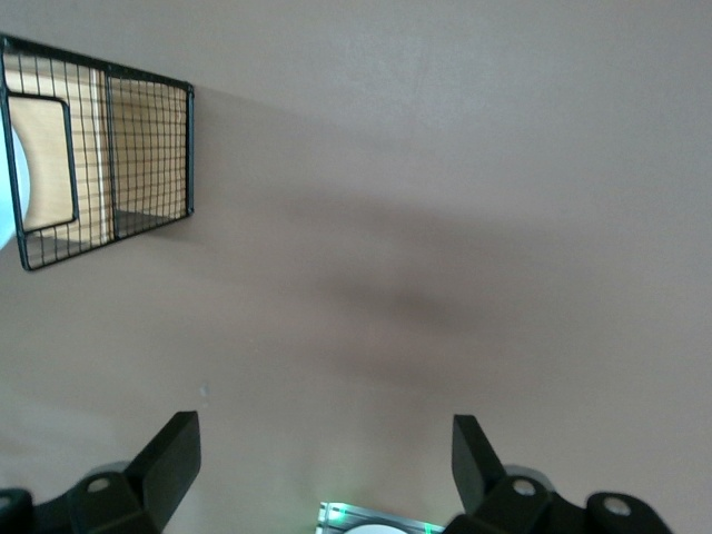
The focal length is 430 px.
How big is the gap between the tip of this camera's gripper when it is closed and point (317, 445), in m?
0.52

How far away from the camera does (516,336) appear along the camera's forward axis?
1.783 feet

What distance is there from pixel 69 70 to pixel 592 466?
74.8cm

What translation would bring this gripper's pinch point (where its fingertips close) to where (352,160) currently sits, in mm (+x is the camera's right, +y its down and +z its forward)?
(3, -186, 339)

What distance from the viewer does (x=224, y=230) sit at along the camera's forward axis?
1.804 feet

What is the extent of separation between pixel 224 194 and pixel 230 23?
0.19 meters

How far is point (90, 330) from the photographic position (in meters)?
0.62

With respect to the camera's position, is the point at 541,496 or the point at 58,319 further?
the point at 58,319

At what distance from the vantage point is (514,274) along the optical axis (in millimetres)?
520

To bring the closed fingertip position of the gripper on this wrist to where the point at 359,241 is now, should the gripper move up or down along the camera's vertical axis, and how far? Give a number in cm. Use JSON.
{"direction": "up", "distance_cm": 9.3}

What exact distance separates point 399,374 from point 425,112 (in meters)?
0.33

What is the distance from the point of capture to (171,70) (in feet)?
1.63

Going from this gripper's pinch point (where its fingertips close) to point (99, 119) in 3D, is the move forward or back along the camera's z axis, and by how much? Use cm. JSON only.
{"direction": "forward", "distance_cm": 20.1}

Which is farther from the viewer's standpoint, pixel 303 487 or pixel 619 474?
pixel 303 487

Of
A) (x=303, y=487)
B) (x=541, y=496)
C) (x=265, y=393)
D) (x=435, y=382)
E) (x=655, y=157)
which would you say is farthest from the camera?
(x=303, y=487)

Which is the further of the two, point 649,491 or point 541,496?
point 649,491

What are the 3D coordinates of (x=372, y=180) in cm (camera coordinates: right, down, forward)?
(1.6, -10.4, 50.7)

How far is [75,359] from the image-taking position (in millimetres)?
642

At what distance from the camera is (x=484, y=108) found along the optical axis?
46.8 cm

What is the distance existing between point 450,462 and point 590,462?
190mm

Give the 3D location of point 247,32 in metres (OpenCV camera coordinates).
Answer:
(-0.124, -0.262, 0.475)

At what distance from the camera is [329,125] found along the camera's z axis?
1.621 feet

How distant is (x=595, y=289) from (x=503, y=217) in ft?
0.47

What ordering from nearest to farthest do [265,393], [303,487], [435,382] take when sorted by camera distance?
[435,382], [265,393], [303,487]

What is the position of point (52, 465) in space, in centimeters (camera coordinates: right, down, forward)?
(-51.3, 33.0, 71.4)

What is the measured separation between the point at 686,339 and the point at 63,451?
3.043 feet

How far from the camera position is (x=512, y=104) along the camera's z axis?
46.3 centimetres
